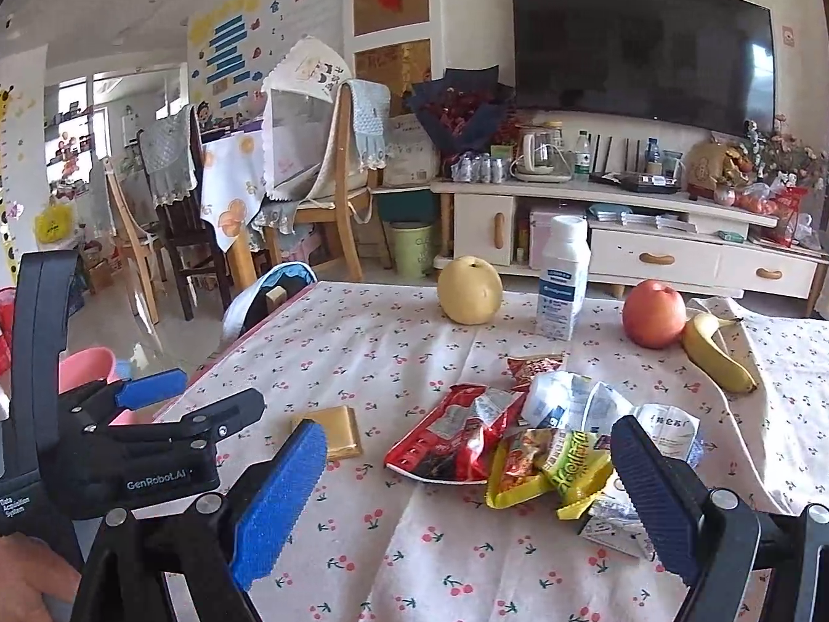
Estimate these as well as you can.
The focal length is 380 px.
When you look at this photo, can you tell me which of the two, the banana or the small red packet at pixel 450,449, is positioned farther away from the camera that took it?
the banana
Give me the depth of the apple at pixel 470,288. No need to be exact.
0.44 m
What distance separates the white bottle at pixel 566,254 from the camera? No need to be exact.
0.39 m
